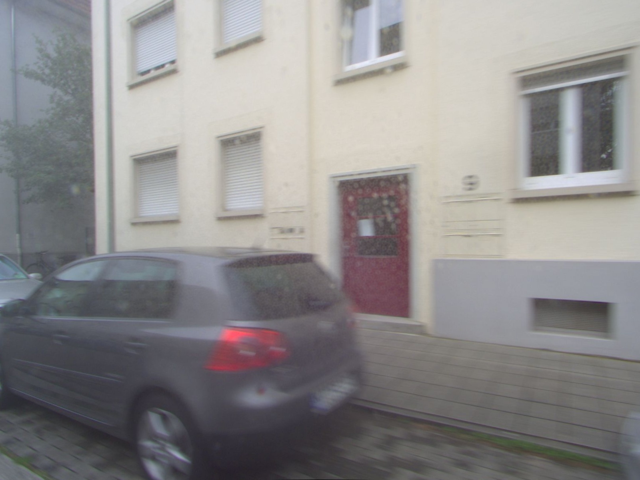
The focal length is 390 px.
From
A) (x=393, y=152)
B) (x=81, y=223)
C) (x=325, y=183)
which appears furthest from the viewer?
(x=81, y=223)

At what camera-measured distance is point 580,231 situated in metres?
4.60

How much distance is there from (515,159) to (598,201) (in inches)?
40.3

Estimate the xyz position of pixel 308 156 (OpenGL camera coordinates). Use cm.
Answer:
(-20, 136, -667)

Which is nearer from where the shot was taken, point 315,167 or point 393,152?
point 393,152

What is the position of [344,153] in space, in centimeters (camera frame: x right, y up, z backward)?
(40, 136, -644)

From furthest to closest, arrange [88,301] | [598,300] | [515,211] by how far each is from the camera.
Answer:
[515,211] > [598,300] > [88,301]

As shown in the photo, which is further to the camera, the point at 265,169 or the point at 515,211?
the point at 265,169

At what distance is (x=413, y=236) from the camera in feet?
19.0

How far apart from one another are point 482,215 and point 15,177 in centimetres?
1318

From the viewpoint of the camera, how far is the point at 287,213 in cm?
691

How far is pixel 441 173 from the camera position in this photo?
5.49 meters

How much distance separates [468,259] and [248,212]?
156 inches

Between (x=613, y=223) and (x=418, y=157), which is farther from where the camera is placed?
(x=418, y=157)

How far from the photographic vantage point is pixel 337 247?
21.7 feet

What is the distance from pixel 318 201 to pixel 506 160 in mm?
2956

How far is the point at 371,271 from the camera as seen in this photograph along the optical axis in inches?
251

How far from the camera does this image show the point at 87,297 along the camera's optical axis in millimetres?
2909

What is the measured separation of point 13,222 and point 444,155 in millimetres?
15487

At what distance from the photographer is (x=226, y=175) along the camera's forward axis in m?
7.93

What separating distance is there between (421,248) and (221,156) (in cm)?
435

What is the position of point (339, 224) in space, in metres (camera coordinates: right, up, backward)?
(0.33, 0.25, -6.64)

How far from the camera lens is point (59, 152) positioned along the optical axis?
13.1 m
